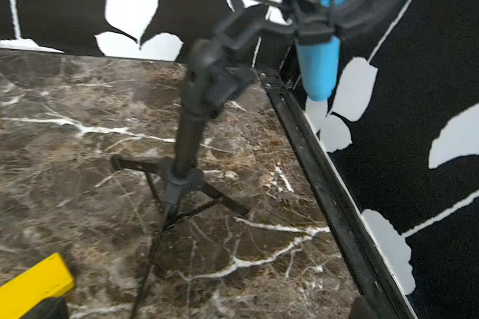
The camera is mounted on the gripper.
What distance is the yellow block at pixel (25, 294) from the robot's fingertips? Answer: approx 7.8 in
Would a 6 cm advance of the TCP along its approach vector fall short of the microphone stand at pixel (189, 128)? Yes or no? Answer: yes
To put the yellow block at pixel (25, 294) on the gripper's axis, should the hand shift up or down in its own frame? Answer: down
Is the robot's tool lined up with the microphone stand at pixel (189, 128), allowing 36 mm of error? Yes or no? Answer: yes
